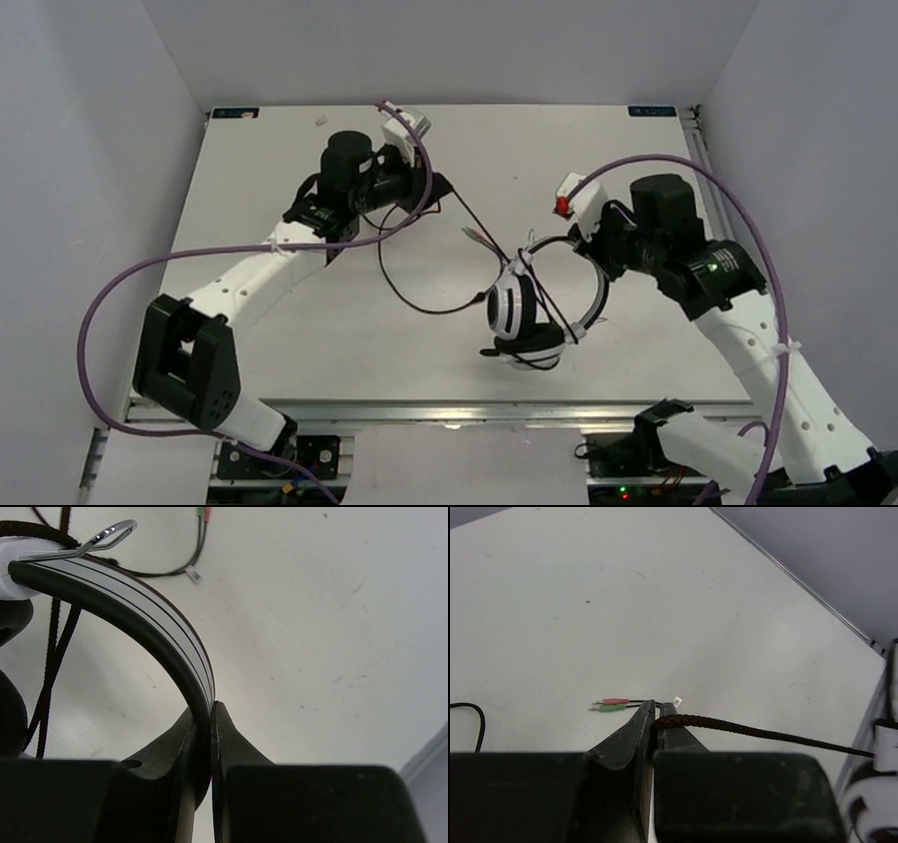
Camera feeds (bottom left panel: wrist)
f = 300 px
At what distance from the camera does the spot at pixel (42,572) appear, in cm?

about 9.3 centimetres

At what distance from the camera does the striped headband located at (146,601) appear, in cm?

about 11.1 centimetres

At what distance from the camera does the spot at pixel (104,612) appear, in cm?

about 9.6 centimetres

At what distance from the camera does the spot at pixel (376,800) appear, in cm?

about 3.2 centimetres

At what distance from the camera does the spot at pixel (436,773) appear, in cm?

about 50.6 centimetres

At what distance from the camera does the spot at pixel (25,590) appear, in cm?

about 9.7 centimetres

